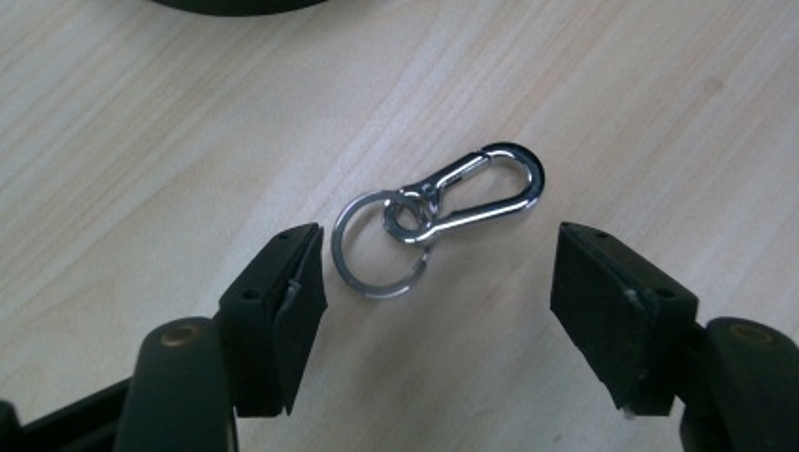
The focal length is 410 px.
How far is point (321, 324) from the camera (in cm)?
12.0
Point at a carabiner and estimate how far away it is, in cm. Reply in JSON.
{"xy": [424, 193], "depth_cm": 12.4}
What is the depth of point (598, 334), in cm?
8.0
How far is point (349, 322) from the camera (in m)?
0.121
